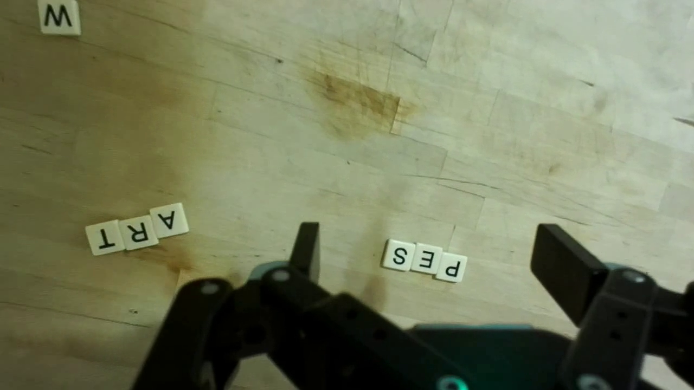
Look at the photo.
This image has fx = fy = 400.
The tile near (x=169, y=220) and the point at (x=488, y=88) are 22 cm apart.
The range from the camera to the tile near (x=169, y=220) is 24 cm.
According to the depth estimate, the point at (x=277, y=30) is 24 cm from the camera.
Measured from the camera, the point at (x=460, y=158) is 26 cm away.
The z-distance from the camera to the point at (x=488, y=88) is 26 cm.
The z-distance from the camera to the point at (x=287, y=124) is 25 cm.
